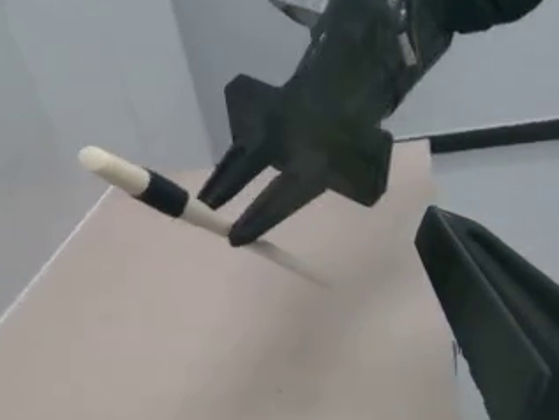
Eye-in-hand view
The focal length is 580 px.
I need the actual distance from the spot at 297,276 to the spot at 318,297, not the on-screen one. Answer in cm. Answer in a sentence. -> A string stretched from the spot at 297,276 to the spot at 318,297 would measure 6.1 cm.
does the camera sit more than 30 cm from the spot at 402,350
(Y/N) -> Y
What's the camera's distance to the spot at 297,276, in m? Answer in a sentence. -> The depth of the spot at 297,276 is 0.766 m.
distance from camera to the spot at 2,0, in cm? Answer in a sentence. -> The spot at 2,0 sits 86.4 cm from the camera.
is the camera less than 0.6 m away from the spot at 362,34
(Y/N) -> Y
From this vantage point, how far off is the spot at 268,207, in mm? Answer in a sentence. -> The camera sees the spot at 268,207 at a depth of 344 mm.
